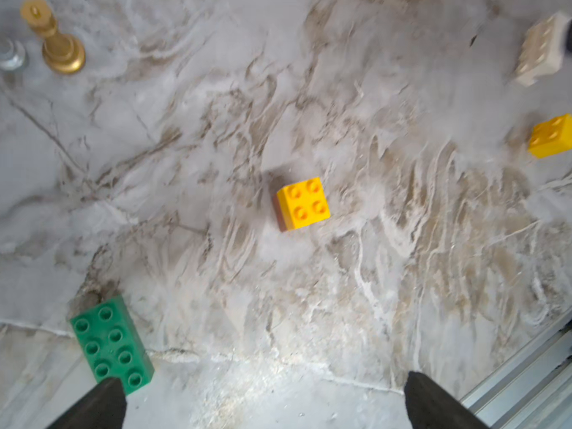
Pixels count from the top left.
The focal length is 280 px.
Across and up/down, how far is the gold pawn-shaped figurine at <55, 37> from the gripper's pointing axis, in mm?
147 left and 110 up

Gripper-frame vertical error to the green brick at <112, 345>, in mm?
72 down

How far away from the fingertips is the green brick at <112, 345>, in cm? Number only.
15

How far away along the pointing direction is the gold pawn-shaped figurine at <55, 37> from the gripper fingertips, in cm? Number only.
17

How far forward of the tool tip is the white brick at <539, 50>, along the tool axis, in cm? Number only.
31

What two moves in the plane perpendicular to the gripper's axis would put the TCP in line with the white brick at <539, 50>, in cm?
31 right and 11 up

